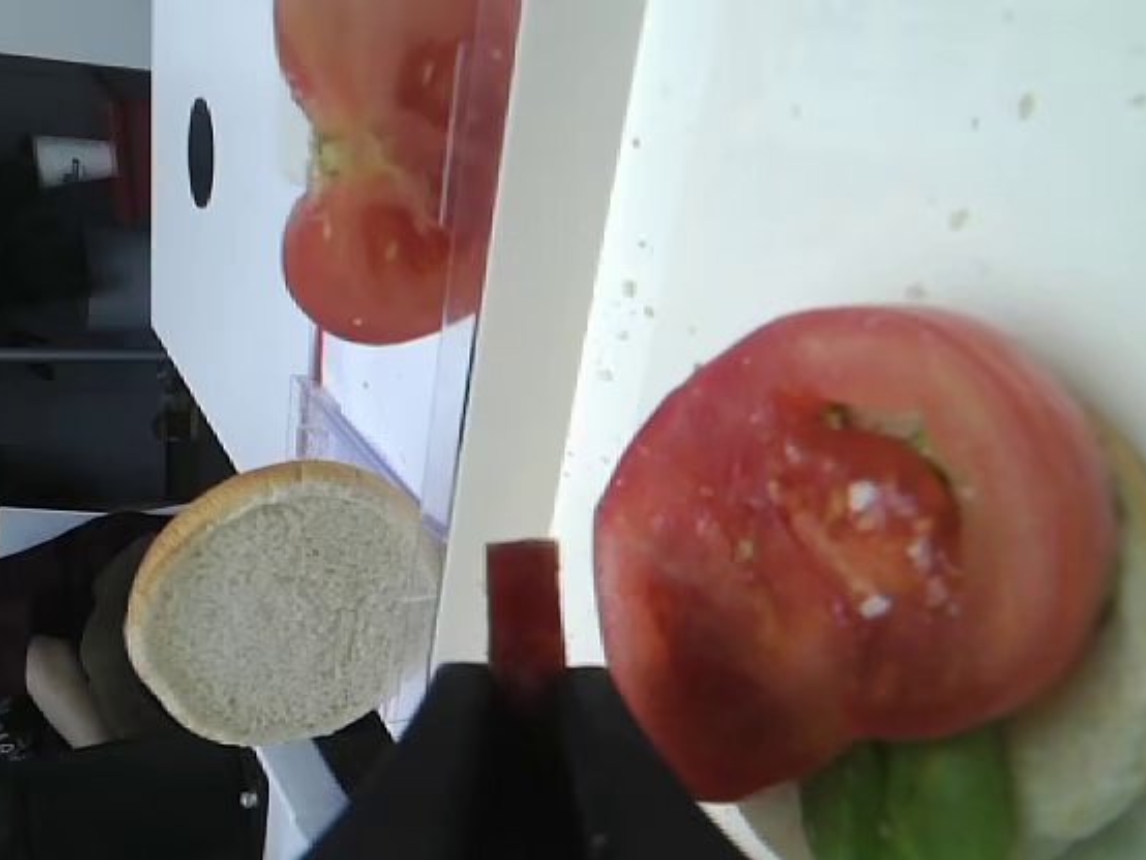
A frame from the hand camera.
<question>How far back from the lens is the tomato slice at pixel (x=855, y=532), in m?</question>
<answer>roughly 0.131 meters</answer>
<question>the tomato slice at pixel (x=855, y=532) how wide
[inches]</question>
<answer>roughly 2.3 inches</answer>
